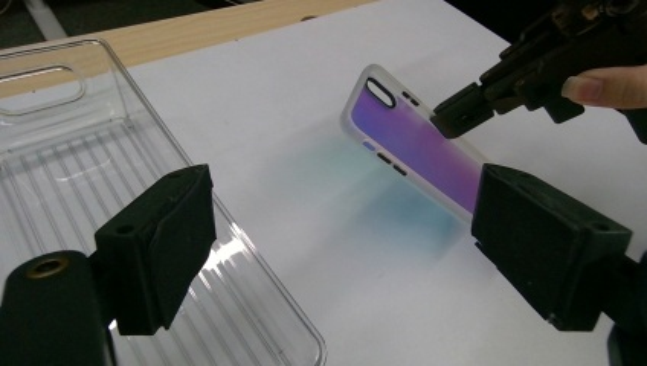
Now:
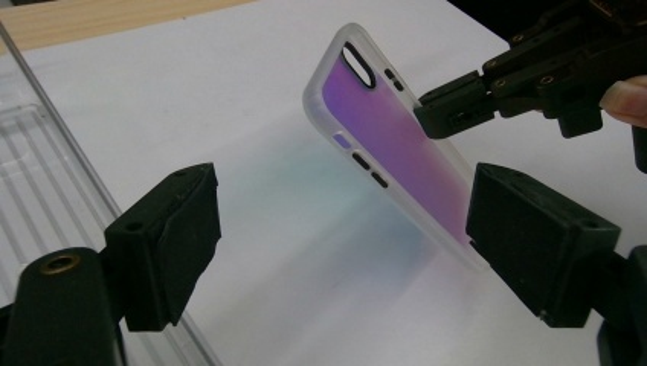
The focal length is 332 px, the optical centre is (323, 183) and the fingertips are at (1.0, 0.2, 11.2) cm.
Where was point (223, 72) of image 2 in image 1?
[271, 87]
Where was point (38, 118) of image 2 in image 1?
[126, 129]
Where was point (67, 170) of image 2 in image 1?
[136, 173]
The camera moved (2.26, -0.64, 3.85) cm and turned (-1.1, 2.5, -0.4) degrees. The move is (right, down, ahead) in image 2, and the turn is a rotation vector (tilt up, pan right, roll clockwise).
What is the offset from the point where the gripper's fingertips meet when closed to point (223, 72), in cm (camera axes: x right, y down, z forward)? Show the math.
In image 1: (271, 87)
Lens distortion: small
Corrected for the turn = (271, 87) rotated by (1.1, -2.5, 0.4) degrees = (256, 79)
Parallax in x = 256 − 223 = 33 px
Pixels from centre = 256 − 323 = -67 px
Depth = (focal length × move right − pixels from centre × move ahead) ÷ parallax = (332 × 2.26 − (-67) × 3.85) ÷ 33 = (750.32 − (-257.95)) ÷ 33 = 1008.27 ÷ 33 = 30.6 cm
Right of the camera = (x − centre x) × depth ÷ focal length = (223 − 323) × 30.6 ÷ 332 = -9.2 cm
Down from the camera = (y − centre y) × depth ÷ focal length = (72 − 183) × 30.6 ÷ 332 = -10.2 cm
From the fingertips = (right, down, depth) − fingertips = (-9.2, -10.2, 30.6) − (1.0, 0.2, 11.2) = (-10.2, -10.4, 19.4) cm
Would the fingertips close on that exact spot? no
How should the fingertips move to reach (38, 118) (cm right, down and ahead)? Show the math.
In image 1: (126, 129)
Lens distortion: small
Corrected for the turn = (126, 129) rotated by (1.1, -2.5, 0.4) degrees = (106, 119)
Parallax in x = 106 − 38 = 68 px
Pixels from centre = 106 − 323 = -217 px
Depth = (focal length × move right − pixels from centre × move ahead) ÷ parallax = (332 × 2.26 − (-217) × 3.85) ÷ 68 = (750.32 − (-835.45)) ÷ 68 = 1585.77 ÷ 68 = 23.3 cm
Right of the camera ≈ -20.2 cm
Down from the camera ≈ -4.6 cm
From the fingertips = (right, down, depth) − fingertips = (-20.2, -4.6, 23.3) − (1.0, 0.2, 11.2) = (-21.2, -4.8, 12.1) cm
Would the fingertips close on that exact spot? no
